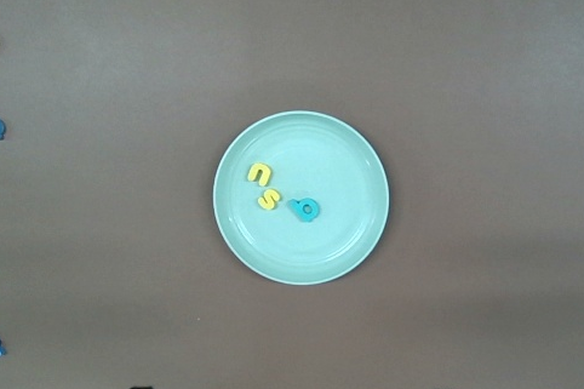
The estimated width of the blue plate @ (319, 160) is 19.8 cm.
